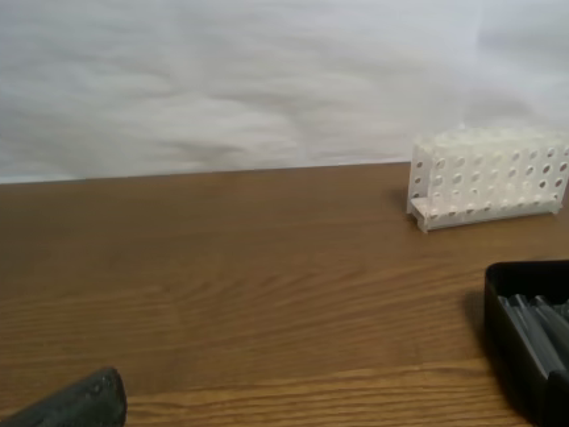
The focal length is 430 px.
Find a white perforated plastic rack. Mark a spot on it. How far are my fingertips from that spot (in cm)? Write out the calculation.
Where the fingertips would meet: at (330, 396), depth: about 9.6 cm
White perforated plastic rack: at (489, 171), depth: about 46.0 cm
Ahead = object depth - fingertip depth = 46.0 - 9.6 = 36.4 cm
Right of the fingertips: about 17.3 cm
Down from the fingertips: about -10.8 cm
Distance = sqrt(ahead^2 + right^2 + down^2) = sqrt(36.4^2 + 17.3^2 + (-10.8)^2) = 41.7 cm
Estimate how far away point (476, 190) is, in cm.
47.0
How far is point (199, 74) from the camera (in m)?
0.55
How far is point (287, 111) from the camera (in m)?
0.59
